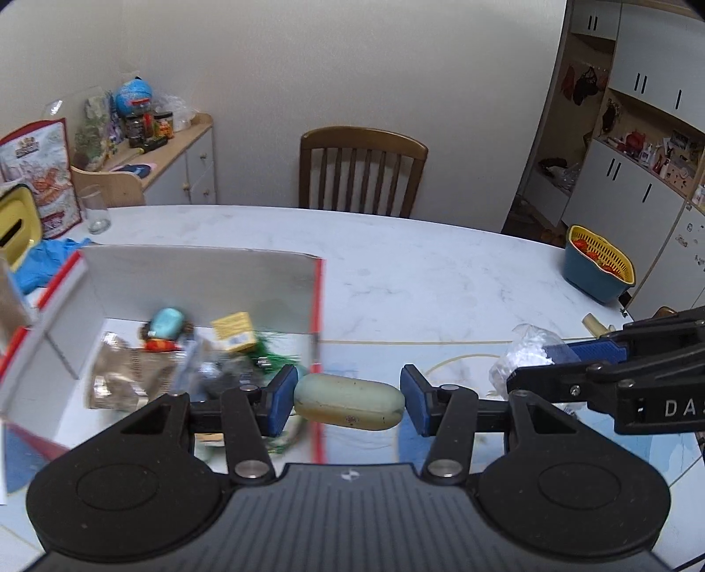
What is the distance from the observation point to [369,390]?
0.142m

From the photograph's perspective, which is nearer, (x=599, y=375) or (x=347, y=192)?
(x=599, y=375)

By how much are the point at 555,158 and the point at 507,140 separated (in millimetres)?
1992

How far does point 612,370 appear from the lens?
3.92 inches

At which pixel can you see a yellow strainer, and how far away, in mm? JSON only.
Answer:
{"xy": [597, 269], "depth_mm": 463}

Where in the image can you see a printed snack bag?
(42, 172)

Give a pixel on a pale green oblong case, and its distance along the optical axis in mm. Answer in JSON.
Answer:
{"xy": [349, 401], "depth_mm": 138}

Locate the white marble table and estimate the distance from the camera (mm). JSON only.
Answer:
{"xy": [441, 282], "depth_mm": 484}

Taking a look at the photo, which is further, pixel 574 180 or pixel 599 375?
pixel 574 180

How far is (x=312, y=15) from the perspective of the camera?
0.794 m

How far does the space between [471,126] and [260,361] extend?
1.217 meters

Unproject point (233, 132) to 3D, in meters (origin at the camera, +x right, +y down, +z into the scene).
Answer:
(-0.417, -0.583, 1.044)

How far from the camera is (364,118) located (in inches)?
42.09

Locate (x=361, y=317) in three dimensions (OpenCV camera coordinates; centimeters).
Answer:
(1.5, 3.0, 40.8)

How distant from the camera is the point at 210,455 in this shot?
238 mm

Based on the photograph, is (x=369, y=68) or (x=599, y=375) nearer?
(x=599, y=375)

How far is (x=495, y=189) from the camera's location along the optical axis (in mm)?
1301

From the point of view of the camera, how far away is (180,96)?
35.83 inches

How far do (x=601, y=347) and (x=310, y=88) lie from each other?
114.0 centimetres

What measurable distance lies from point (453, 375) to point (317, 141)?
917mm

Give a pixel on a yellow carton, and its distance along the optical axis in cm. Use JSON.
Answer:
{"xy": [234, 337], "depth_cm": 27.2}

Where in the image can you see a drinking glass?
(95, 214)

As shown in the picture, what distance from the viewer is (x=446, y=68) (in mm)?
949
